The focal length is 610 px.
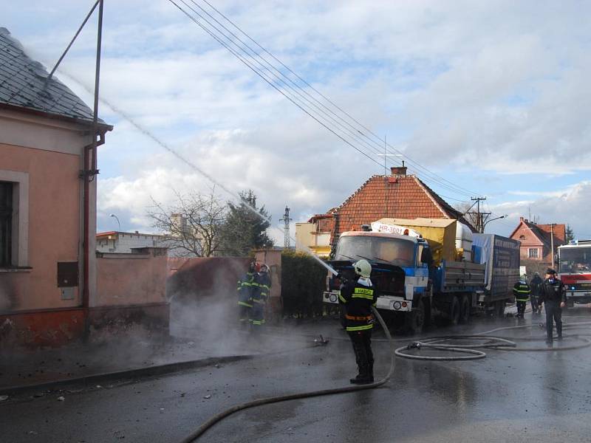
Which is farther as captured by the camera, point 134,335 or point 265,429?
point 134,335

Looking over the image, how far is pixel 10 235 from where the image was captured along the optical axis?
33.6 ft

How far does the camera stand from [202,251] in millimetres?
22594

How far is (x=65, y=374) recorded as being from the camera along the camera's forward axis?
8.38m

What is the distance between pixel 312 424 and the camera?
6246 mm

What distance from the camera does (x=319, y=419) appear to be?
21.0 feet

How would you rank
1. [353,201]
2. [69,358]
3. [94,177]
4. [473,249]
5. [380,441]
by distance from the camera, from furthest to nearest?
[353,201], [473,249], [94,177], [69,358], [380,441]

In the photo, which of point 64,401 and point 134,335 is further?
point 134,335

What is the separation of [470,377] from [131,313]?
6366 mm

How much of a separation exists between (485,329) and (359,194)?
22.8 meters

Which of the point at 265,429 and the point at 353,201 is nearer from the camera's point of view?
the point at 265,429

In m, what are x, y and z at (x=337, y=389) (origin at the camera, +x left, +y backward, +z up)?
(-0.53, -7.64, -2.10)

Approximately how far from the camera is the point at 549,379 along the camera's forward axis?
29.2ft

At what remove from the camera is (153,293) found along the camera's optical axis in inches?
484

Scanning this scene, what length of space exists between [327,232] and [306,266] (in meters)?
19.9

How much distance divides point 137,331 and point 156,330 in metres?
0.47

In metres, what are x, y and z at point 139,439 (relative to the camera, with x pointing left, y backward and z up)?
(1.45, -5.70, -2.03)

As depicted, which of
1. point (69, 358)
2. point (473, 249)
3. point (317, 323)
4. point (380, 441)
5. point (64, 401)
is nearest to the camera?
point (380, 441)

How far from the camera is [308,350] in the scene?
11930 mm

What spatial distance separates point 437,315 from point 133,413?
39.7 feet

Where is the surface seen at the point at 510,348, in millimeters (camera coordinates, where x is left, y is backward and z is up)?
(-4187, -11922, -2463)

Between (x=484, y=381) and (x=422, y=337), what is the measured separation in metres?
5.50

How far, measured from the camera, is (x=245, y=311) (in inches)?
535
